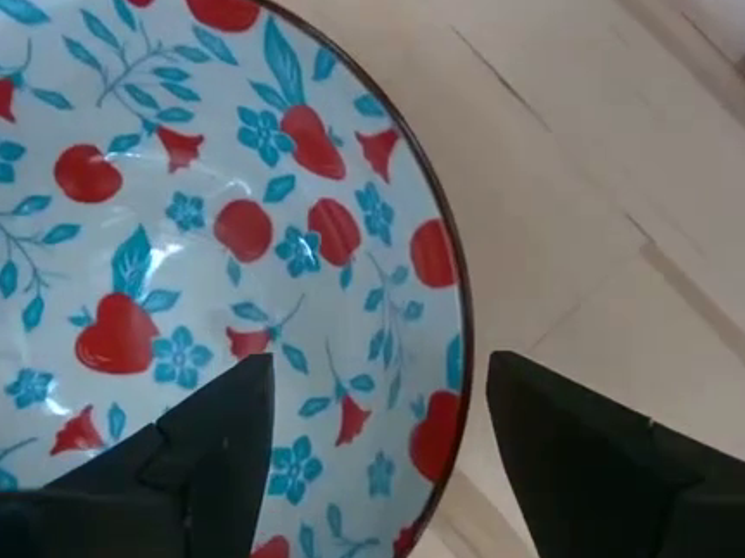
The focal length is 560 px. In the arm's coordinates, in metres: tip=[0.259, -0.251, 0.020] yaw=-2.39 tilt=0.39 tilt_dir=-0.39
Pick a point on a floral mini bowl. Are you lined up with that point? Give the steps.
Floral mini bowl: pixel (121, 202)
Going straight down, the gripper lands at: (387, 380)
Offset right in the image ≈ -0.064 m
Offset up in the image ≈ 0.039 m
Image right, in the arm's axes = (cos(yaw), sin(yaw)) = (cos(-2.39), sin(-2.39)) = (-0.731, -0.683)
Image up, in the arm's axes = (-sin(yaw), cos(yaw)) = (0.683, -0.731)
Move = offset right * image right + offset up * image up = -0.064 * (-0.731, -0.683) + 0.039 * (0.683, -0.731) = (0.073, 0.015) m
New position = tip + move = (0.259, -0.251) + (0.073, 0.015) = (0.332, -0.236) m
Distance to move = sqrt(0.073^2 + 0.015^2) = 0.075 m
Lined up (within 0.02 m)? 0.075 >= 0.02, so no
